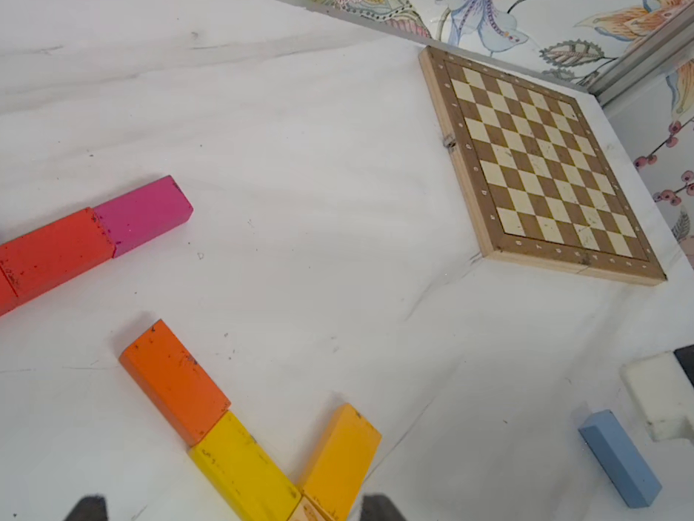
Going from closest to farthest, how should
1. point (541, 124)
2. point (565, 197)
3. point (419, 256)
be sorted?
point (419, 256), point (565, 197), point (541, 124)

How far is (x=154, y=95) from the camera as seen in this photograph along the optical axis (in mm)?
350

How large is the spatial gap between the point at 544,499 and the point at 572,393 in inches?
3.86

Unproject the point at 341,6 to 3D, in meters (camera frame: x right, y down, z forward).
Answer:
(-0.011, -0.275, 0.581)

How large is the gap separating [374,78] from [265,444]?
362 millimetres

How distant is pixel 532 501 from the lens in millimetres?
384

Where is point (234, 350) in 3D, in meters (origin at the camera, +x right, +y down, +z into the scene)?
(-0.071, 0.052, 0.301)

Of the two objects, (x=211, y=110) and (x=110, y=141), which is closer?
(x=110, y=141)

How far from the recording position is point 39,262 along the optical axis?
238 mm

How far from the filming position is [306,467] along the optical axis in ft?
0.950

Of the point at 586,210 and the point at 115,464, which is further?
the point at 586,210

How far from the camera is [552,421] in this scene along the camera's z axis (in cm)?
43.2

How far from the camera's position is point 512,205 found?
1.688 feet

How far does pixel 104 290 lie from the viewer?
0.878ft

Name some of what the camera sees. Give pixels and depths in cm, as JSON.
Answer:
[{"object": "light blue block", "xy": [621, 459], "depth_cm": 43.2}]

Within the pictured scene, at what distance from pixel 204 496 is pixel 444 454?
170 millimetres

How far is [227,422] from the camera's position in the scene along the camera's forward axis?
264mm

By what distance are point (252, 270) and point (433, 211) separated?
19.9 cm
